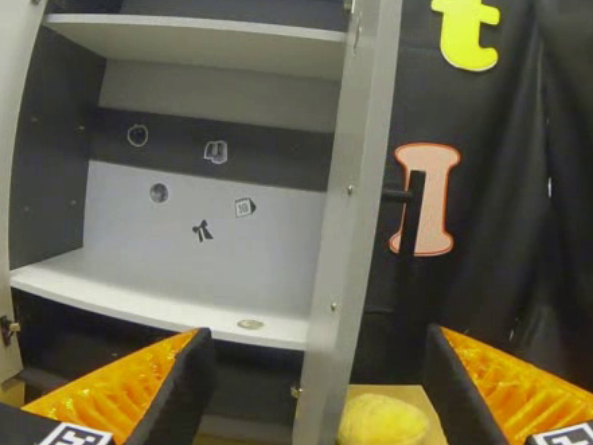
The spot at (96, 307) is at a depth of 51.7 centimeters.
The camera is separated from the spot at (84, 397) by 10.0 centimeters.
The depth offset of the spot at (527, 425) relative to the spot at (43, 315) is -53.2 centimeters.
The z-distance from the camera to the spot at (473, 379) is 11.0 centimeters.
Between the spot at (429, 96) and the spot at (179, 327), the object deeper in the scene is the spot at (429, 96).
